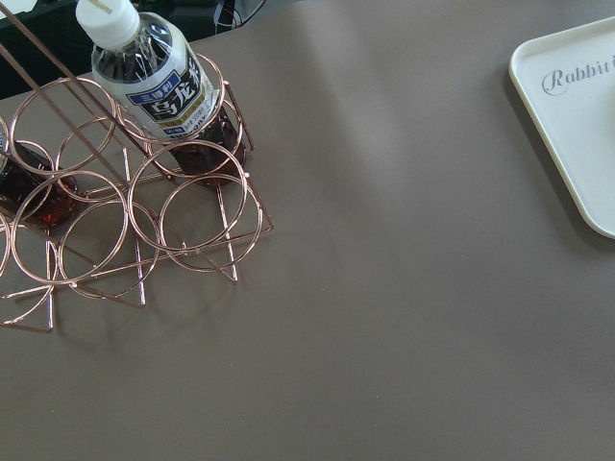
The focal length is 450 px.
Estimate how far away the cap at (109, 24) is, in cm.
23.7
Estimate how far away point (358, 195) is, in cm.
42.9
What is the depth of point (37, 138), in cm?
47.5
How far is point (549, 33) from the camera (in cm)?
46.7
